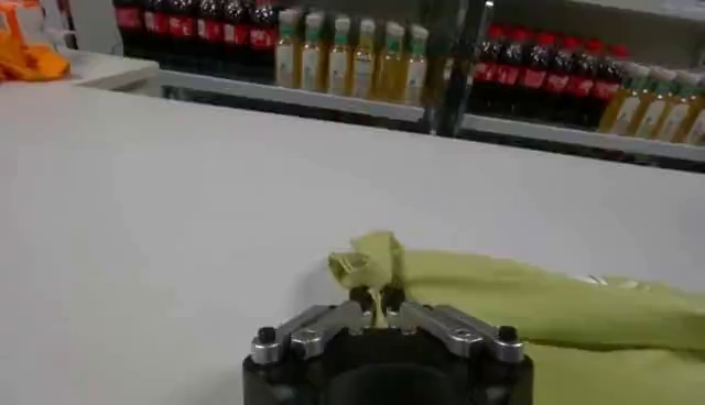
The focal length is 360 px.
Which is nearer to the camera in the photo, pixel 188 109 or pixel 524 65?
pixel 188 109

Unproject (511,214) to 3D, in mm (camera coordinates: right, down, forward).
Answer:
(137, 6, 315)

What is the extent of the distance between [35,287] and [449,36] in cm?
92.7

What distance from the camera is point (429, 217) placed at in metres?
0.295

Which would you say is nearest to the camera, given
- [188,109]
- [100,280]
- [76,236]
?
[100,280]

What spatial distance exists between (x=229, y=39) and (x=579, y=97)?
92.5cm

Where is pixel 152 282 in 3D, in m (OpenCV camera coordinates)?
(-0.109, 0.041, 0.196)

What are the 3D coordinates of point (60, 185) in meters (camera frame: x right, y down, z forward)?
(-0.215, -0.016, 0.264)

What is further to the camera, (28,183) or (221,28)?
(221,28)

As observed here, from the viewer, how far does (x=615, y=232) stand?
0.310 metres

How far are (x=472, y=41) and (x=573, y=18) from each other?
1.087ft

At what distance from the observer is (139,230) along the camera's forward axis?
23.1 cm

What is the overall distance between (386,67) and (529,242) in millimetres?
774

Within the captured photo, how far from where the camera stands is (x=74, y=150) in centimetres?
31.3

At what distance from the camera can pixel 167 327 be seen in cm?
17.5

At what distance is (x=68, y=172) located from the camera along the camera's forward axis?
0.280 meters

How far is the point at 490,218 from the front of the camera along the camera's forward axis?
30.5 cm

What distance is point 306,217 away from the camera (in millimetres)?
271

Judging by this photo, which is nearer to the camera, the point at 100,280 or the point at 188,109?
the point at 100,280

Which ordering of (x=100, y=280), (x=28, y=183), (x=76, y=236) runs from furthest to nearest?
(x=28, y=183) > (x=76, y=236) > (x=100, y=280)

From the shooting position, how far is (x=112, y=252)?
21.1 centimetres

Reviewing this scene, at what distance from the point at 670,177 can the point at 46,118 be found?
71.2 centimetres

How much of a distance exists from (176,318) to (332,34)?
0.917 m
